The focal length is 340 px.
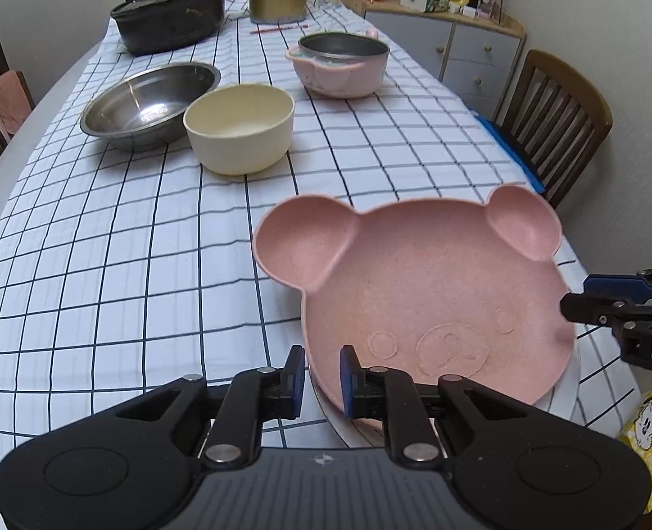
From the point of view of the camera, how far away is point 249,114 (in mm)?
347

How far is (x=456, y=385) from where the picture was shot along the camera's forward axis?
0.09 meters

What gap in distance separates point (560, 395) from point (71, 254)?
16.86 inches

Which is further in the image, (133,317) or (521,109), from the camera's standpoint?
(521,109)

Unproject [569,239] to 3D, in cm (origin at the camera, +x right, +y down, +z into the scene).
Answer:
(79.1, -8.7, 88.3)

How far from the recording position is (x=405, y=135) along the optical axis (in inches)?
14.99

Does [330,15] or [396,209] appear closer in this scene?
[396,209]

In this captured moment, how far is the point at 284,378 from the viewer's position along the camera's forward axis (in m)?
0.10

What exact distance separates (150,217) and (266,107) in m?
0.17

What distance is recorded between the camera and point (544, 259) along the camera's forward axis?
21.0 centimetres

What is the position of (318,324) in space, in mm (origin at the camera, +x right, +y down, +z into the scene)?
(-5, 34, 193)

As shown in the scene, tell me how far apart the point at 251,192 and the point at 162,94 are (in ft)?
0.83

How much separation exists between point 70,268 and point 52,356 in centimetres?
8.9

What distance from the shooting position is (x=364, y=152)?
0.35 meters

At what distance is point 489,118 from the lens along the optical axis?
1.10m

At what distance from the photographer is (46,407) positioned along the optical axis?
0.594 feet

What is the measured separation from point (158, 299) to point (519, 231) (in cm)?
29.1

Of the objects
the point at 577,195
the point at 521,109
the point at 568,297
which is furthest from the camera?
the point at 521,109

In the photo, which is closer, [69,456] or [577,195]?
[69,456]

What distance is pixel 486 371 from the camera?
7.73 inches

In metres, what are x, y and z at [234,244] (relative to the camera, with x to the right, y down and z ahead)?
(-0.077, -0.017, 0.277)

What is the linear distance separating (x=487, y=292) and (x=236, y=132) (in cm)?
30.7

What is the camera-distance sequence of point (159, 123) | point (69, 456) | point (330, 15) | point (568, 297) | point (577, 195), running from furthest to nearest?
point (577, 195)
point (330, 15)
point (159, 123)
point (568, 297)
point (69, 456)
